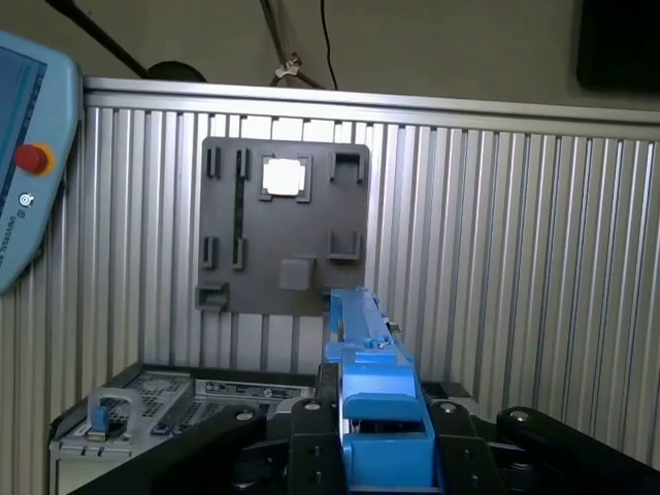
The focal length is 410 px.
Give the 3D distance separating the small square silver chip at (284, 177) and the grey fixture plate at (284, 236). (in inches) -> The small square silver chip at (284, 177) and the grey fixture plate at (284, 236) are 2.8 inches apart.
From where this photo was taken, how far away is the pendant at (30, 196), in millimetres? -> The range from the camera to the pendant at (30, 196) is 466 millimetres.
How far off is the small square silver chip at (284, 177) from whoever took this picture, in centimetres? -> The camera sees the small square silver chip at (284, 177) at a depth of 48.9 centimetres.
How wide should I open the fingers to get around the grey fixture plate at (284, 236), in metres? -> The real-world width of the grey fixture plate at (284, 236) is close to 0.205 metres.
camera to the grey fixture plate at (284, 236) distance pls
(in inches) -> The depth of the grey fixture plate at (284, 236) is 19.9 inches.
